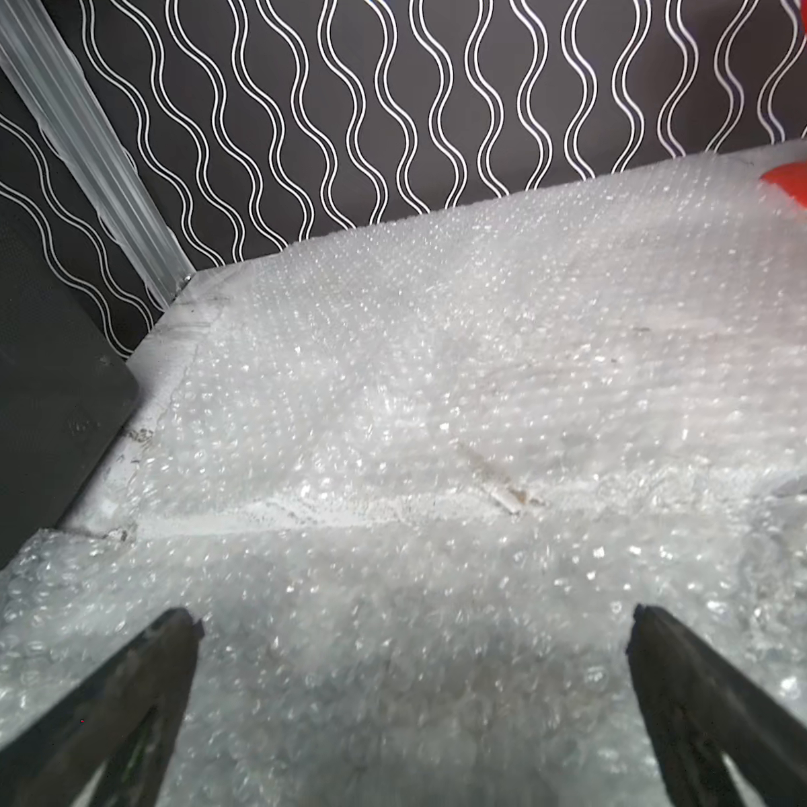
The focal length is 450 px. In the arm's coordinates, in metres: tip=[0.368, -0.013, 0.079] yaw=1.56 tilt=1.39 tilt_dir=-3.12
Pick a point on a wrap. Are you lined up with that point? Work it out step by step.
Wrap: at (482, 349)
Going straight down, the gripper lands at: (469, 755)
Error right in the picture: about 0.026 m
Error up in the picture: about 0.183 m
Picture right, in the arm's axes = (cos(yaw), sin(yaw)) = (cos(1.56), sin(1.56)) = (0.011, 1.000)
Picture up, in the arm's axes = (-sin(yaw), cos(yaw)) = (-1.000, 0.011)
Move = error right * picture right + error up * picture up = 0.026 * (0.011, 1.000) + 0.183 * (-1.000, 0.011) = (-0.183, 0.028) m
New position = tip + move = (0.368, -0.013) + (-0.183, 0.028) = (0.185, 0.015) m
Length of the move = sqrt((-0.183)^2 + 0.028^2) = 0.185 m
Lined up (within 0.02 m)? 0.185 >= 0.02, so no
